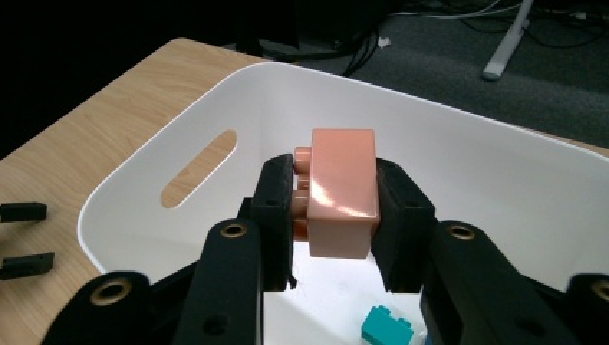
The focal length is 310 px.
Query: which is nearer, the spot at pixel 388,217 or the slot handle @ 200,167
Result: Should be the spot at pixel 388,217.
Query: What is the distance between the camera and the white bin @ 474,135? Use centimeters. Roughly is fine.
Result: Estimated at 19 centimeters.
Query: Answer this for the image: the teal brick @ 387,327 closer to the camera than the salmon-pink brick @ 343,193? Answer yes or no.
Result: No
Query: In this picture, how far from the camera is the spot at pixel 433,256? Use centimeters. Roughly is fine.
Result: That's 7 centimeters.
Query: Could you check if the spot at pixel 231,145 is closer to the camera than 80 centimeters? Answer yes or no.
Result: Yes
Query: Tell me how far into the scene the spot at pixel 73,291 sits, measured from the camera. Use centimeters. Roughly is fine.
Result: Somewhere near 31 centimeters.
